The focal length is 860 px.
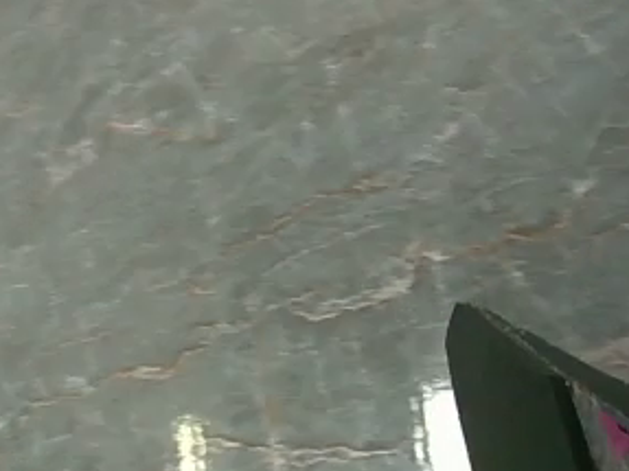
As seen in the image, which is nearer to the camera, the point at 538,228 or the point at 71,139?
the point at 538,228

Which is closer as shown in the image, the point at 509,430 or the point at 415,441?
the point at 509,430

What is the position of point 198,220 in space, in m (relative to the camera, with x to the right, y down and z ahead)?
(-0.038, -0.005, 0.275)

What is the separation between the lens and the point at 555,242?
8.58 inches

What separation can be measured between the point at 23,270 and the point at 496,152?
0.18 metres

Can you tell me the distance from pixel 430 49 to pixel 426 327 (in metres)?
0.08

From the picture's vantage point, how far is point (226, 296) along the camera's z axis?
266mm

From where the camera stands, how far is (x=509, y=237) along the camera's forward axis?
0.22 m

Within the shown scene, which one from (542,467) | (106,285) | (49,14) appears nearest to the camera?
(542,467)

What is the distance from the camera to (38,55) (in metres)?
0.33

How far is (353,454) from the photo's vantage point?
0.24m

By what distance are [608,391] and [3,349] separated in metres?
0.26

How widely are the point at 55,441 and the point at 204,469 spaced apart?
0.07 meters

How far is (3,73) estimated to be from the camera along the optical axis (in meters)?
0.34

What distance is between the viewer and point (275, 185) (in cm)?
26.2

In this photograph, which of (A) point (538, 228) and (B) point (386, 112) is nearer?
(A) point (538, 228)

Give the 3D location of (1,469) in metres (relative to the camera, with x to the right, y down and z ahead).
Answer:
(-0.115, 0.086, 0.306)

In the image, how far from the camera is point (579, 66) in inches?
8.67

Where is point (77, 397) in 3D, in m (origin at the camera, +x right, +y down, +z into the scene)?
(-0.082, 0.056, 0.291)

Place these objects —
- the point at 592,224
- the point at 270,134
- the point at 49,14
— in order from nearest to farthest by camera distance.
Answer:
the point at 592,224 → the point at 270,134 → the point at 49,14

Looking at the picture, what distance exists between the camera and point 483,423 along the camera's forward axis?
137mm

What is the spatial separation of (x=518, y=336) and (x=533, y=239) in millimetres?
96

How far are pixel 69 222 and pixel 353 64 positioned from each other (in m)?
0.12
